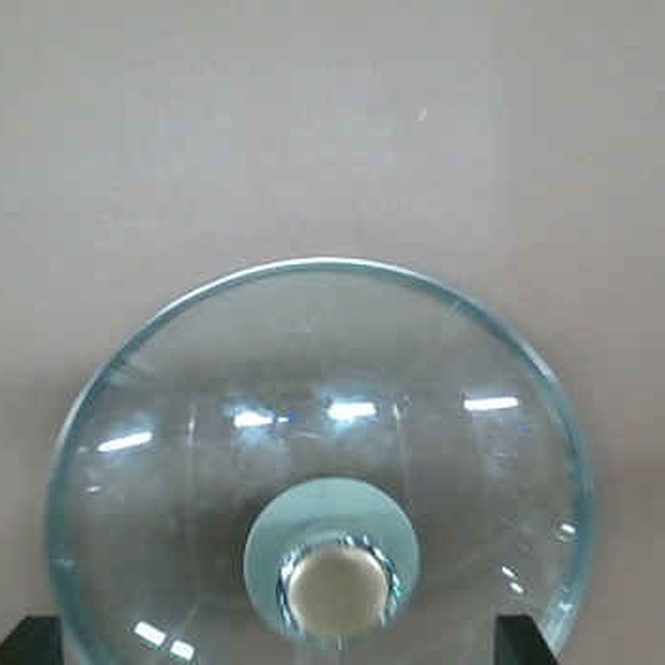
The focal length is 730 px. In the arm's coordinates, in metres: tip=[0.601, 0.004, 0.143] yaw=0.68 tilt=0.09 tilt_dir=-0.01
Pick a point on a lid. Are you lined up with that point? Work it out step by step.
Lid: pixel (322, 386)
Spot straight below the gripper: (277, 447)
Error right in the picture ≈ 0.020 m
Error up in the picture ≈ 0.026 m
Picture right, in the arm's axes = (cos(yaw), sin(yaw)) = (cos(0.68), sin(0.68)) = (0.778, 0.629)
Picture up, in the arm's axes = (-sin(yaw), cos(yaw)) = (-0.629, 0.778)
Move = error right × picture right + error up × picture up = 0.020 × (0.778, 0.629) + 0.026 × (-0.629, 0.778) = (-0.001, 0.033) m
Target = tip + move = (0.601, 0.004) + (-0.001, 0.033) = (0.600, 0.037) m
Distance to move = √((-0.001)² + 0.033²) = 0.033 m
Lined up (within 0.02 m)? 0.033 ≥ 0.02, so no
